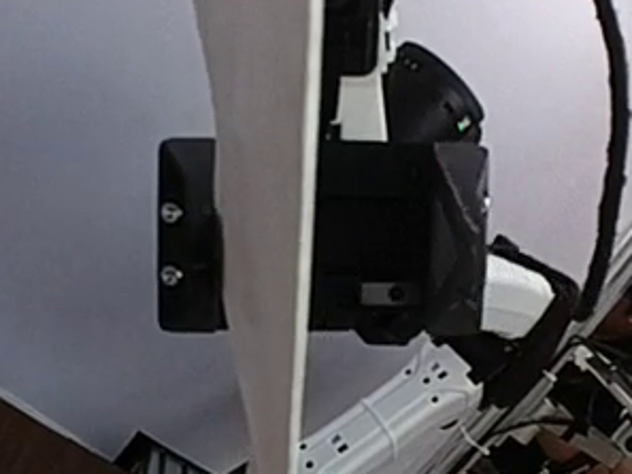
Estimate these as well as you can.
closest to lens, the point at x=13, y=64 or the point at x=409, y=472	the point at x=13, y=64
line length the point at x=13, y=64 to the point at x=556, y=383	67.6 centimetres
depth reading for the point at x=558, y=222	74.1 centimetres
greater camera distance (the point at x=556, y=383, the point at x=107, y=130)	the point at x=556, y=383
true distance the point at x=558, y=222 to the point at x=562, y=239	2.1 centimetres
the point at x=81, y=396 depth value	72.9 centimetres
